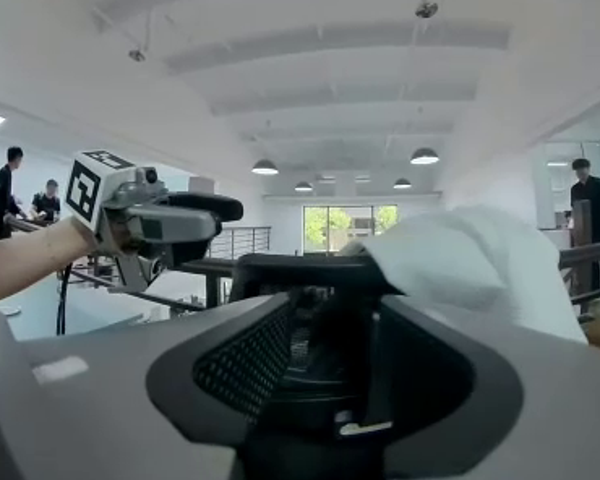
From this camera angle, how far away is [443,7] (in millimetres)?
1677

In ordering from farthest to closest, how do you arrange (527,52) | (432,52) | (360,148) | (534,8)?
(360,148), (432,52), (527,52), (534,8)

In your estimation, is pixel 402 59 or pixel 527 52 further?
pixel 402 59

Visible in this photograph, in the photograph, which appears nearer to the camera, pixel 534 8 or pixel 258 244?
pixel 534 8

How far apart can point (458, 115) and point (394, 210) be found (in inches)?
123.02

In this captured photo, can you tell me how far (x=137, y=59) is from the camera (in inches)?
78.06

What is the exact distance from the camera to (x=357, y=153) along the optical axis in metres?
6.054

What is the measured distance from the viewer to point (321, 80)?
3.566 meters

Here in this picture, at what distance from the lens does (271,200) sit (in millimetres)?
7225

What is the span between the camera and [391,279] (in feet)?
0.525

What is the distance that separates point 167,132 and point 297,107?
250.6cm

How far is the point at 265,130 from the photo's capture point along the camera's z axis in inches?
210.42

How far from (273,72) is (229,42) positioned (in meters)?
0.894

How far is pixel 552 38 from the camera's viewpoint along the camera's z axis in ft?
3.909

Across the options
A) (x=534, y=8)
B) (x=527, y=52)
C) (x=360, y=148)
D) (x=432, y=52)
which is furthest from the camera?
(x=360, y=148)

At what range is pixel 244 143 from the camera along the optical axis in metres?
6.093

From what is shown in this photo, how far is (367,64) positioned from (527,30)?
2.382 metres

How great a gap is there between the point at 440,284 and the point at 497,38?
4094 millimetres

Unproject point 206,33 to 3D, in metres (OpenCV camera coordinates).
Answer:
(-1.410, -2.704, 2.542)

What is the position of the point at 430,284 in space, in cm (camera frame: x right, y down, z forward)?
(8.4, 3.3, 15.1)

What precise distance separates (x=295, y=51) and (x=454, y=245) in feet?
12.602

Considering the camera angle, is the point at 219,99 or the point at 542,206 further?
the point at 219,99

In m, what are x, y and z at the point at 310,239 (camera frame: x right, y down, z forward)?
(0.295, -0.017, 7.114)
